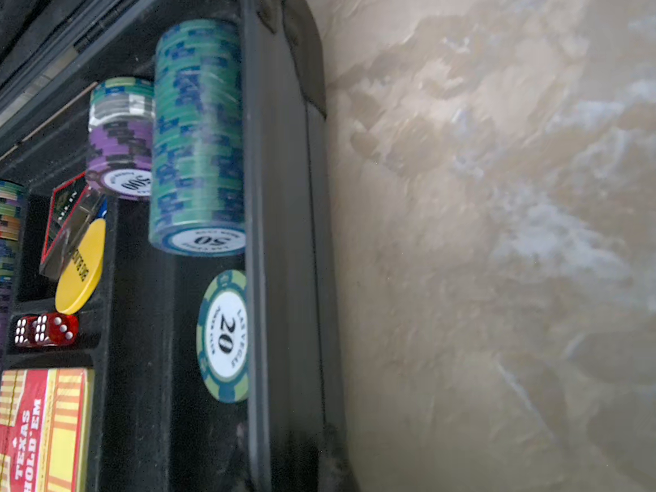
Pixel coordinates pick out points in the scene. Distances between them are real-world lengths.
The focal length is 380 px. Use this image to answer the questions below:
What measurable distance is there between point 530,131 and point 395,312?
6.1cm

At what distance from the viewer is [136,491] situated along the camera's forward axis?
13.6 cm

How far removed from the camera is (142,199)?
15.8 cm

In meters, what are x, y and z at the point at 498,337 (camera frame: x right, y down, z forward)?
(0.045, 0.023, 0.109)

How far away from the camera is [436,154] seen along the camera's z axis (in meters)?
0.126

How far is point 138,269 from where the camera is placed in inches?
5.97

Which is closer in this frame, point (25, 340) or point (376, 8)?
point (376, 8)

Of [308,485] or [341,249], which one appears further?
[341,249]

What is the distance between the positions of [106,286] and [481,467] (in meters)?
0.141

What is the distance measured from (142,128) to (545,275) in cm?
14.0

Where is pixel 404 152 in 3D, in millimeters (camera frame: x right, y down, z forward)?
(25, -29, 131)

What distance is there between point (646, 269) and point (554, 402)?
0.035 m

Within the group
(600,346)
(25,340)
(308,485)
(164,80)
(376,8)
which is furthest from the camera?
(25,340)

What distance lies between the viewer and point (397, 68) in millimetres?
137

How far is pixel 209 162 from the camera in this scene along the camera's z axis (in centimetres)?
11.3

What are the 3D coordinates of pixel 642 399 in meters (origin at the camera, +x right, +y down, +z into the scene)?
(0.068, 0.032, 0.093)

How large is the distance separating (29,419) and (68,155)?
0.432 ft

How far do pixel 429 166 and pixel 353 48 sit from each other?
5.6 centimetres

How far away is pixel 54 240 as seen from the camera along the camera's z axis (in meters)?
0.199

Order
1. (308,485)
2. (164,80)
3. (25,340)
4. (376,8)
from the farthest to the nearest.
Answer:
(25,340)
(376,8)
(164,80)
(308,485)

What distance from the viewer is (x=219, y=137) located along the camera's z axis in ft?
0.377

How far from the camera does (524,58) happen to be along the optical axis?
11.7cm
